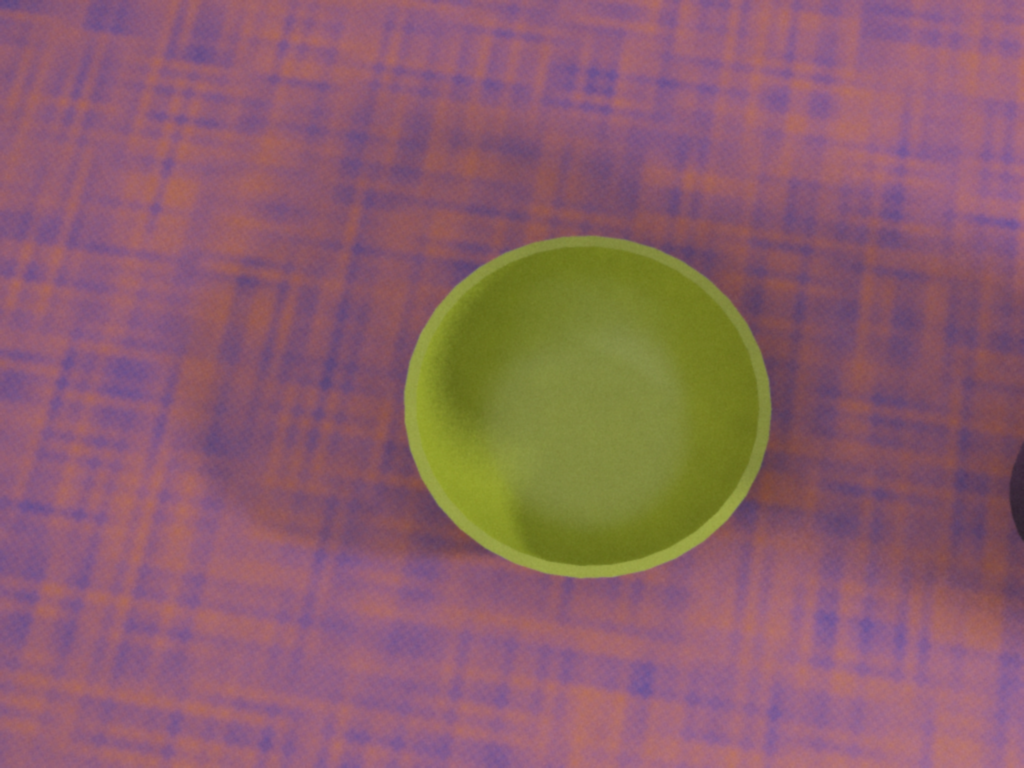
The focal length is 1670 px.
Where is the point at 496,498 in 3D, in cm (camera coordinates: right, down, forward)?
(-0.4, 3.0, 43.9)

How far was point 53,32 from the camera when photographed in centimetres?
50.3

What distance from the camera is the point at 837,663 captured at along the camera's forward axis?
0.43 meters

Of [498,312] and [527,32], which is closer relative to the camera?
[498,312]

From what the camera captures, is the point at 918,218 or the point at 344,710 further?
the point at 918,218

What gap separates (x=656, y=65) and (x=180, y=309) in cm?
15.7

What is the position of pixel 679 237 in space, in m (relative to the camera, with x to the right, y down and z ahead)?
(0.048, -0.042, 0.475)

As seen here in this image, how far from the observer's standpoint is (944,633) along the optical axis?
1.416ft

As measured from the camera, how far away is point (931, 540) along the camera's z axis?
1.447 feet

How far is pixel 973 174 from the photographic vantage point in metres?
0.48

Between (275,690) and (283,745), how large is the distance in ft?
0.05

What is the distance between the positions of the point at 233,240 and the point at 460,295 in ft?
0.26

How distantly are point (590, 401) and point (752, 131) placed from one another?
0.10 meters

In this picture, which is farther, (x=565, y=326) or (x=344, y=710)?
(x=565, y=326)

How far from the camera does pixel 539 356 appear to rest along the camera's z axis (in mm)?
456

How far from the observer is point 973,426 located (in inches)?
17.82

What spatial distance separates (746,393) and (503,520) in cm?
7.1

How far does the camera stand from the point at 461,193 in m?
0.48

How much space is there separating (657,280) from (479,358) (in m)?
0.05

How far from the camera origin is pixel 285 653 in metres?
0.43

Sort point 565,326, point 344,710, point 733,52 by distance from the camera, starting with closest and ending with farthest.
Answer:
point 344,710, point 565,326, point 733,52

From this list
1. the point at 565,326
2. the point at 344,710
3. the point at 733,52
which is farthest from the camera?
the point at 733,52

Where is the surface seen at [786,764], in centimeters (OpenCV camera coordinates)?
(6.9, 9.6, 42.0)
